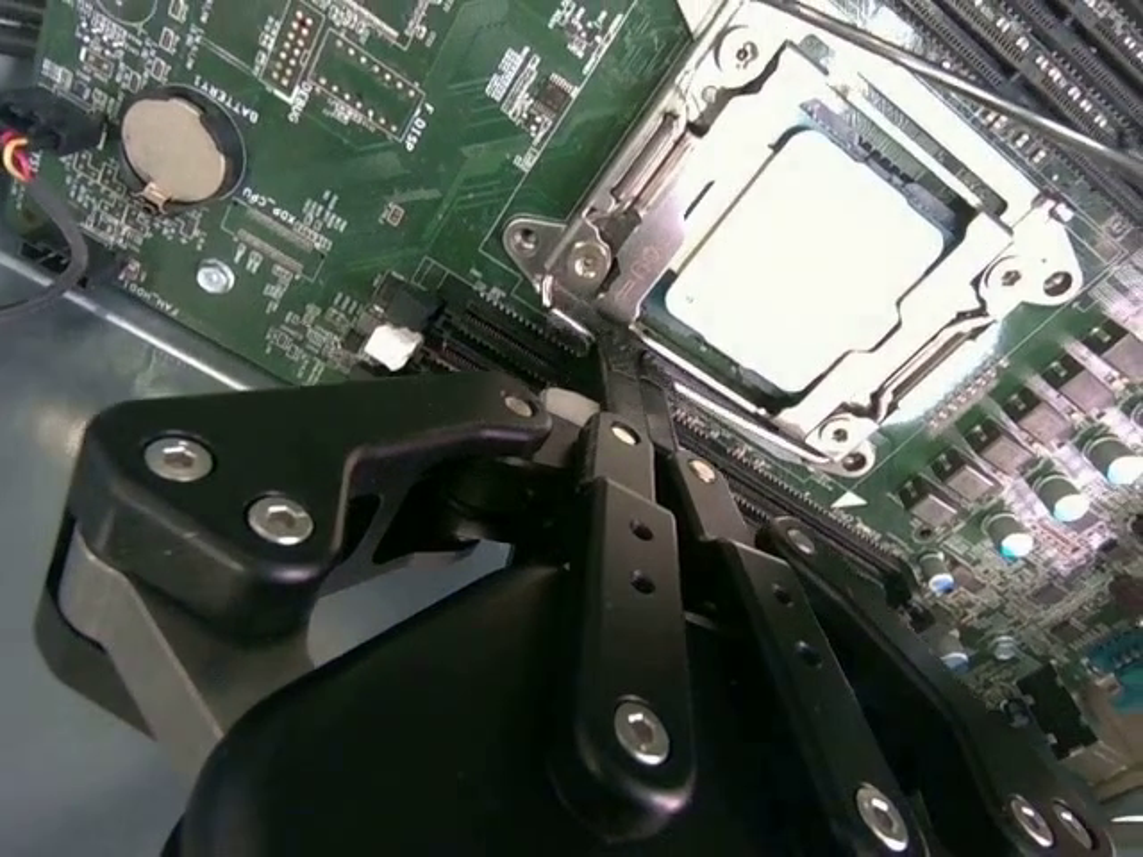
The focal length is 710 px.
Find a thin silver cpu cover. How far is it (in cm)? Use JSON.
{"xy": [795, 284], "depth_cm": 14.0}
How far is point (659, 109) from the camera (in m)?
0.127
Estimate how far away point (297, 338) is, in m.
0.163
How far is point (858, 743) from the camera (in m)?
0.073
